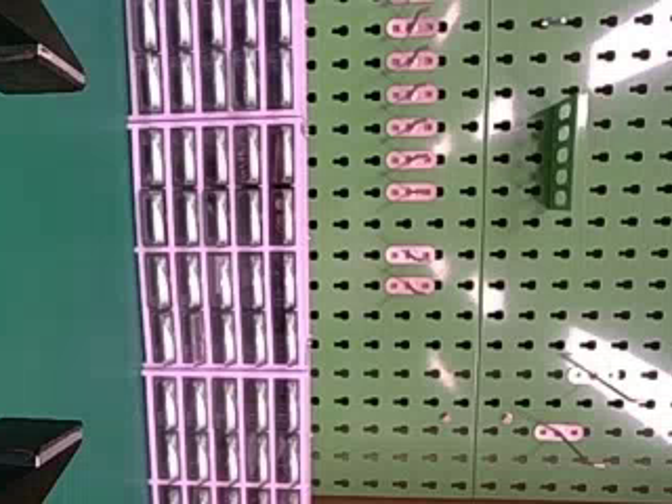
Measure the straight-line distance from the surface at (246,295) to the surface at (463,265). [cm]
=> 35.2
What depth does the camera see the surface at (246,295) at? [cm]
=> 59.2
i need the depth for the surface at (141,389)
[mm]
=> 600
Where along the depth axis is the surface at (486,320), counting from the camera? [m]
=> 0.746
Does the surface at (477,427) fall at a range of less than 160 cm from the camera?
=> yes
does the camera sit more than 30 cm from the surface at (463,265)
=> yes
